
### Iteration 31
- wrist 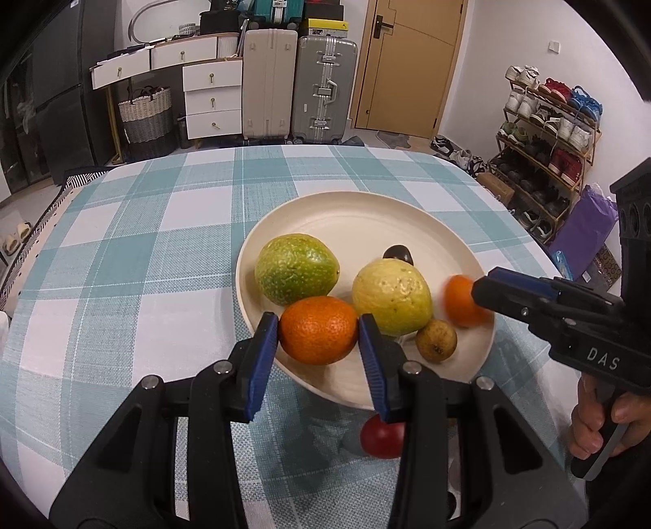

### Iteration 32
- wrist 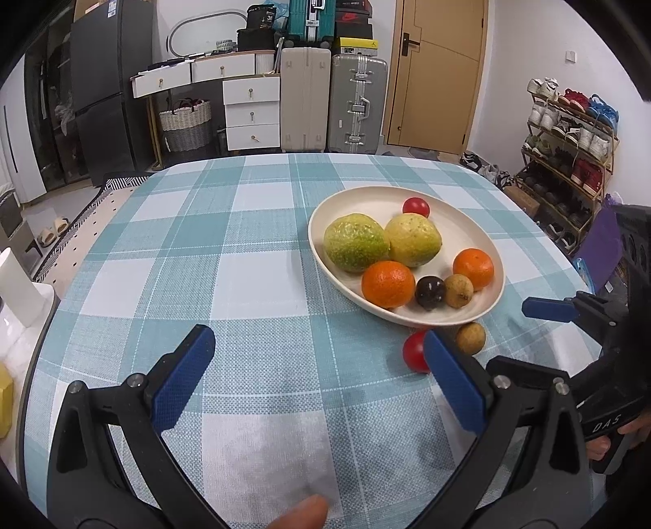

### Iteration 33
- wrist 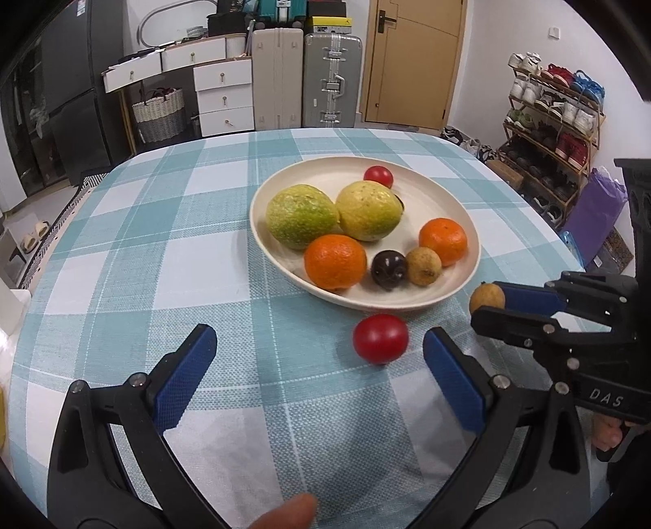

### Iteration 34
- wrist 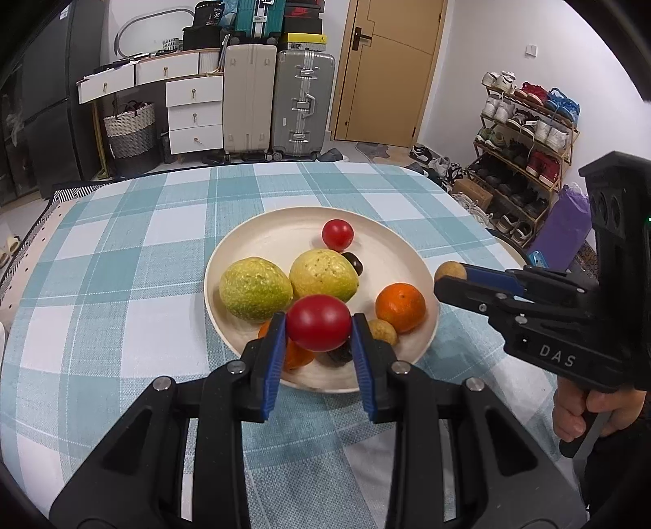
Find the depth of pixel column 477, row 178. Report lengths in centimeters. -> 168
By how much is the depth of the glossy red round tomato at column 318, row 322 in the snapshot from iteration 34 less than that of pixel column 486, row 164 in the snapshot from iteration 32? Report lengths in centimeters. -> 206
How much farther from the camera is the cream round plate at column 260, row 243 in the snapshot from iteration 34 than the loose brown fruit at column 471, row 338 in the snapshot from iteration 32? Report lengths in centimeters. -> 11
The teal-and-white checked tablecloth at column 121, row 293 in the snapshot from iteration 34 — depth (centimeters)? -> 21
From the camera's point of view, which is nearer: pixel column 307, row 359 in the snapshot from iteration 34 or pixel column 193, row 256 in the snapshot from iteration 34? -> pixel column 307, row 359 in the snapshot from iteration 34
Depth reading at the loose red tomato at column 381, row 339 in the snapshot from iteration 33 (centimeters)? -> 15
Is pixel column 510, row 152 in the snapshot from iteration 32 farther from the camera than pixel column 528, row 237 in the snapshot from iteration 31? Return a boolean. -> True
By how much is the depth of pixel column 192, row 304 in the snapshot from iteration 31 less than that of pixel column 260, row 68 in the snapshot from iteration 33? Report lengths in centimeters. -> 110
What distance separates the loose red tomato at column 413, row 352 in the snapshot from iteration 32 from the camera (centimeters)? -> 17
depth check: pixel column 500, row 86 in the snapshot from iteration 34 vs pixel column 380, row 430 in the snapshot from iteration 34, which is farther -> pixel column 500, row 86 in the snapshot from iteration 34
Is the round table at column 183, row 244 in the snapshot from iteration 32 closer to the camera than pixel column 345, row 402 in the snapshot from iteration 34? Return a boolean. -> False
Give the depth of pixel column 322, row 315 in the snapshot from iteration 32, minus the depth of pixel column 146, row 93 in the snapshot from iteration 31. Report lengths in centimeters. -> -97
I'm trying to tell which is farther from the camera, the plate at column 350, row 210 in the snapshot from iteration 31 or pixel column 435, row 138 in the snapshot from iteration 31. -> pixel column 435, row 138 in the snapshot from iteration 31
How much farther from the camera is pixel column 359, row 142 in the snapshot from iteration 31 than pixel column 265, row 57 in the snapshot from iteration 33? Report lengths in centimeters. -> 81
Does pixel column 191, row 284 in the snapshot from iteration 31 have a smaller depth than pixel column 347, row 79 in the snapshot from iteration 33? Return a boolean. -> True
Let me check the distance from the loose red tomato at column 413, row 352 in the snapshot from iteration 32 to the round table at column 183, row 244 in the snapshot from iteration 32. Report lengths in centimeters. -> 28
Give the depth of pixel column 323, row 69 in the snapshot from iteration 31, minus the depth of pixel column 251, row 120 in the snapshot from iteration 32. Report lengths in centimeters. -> -21
